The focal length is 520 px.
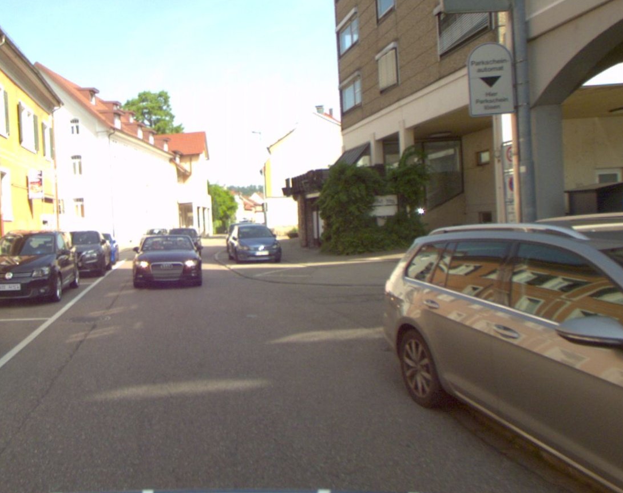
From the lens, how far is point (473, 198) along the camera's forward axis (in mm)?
26198

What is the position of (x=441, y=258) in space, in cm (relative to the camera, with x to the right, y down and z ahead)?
(94, 9, 473)

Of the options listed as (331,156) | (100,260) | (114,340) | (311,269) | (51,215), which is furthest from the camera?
(331,156)

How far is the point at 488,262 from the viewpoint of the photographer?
4.08 metres

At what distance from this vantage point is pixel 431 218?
2630 cm

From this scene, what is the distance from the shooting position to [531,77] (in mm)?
6802

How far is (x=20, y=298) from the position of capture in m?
9.38

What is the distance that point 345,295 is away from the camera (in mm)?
12142

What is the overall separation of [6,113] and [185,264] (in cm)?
1064

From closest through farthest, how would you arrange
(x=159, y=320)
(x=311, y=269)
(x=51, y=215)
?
(x=159, y=320) < (x=311, y=269) < (x=51, y=215)

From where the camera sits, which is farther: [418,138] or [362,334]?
[418,138]

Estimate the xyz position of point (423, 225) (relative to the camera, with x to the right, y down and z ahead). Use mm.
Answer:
(4498, -946, 26111)

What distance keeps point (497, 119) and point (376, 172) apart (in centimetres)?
1561

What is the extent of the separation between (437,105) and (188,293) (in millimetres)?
12069

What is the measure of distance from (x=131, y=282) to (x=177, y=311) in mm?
6048

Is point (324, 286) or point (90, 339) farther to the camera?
point (324, 286)

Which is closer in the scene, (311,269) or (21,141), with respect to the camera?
(311,269)

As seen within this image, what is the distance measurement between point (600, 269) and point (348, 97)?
27000mm

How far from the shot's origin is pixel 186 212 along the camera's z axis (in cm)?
6121

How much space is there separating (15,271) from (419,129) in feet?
56.5

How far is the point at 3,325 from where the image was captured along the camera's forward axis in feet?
27.4

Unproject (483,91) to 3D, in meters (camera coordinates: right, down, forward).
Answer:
(1.80, -1.78, 6.79)

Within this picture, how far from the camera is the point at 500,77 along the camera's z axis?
6873 millimetres
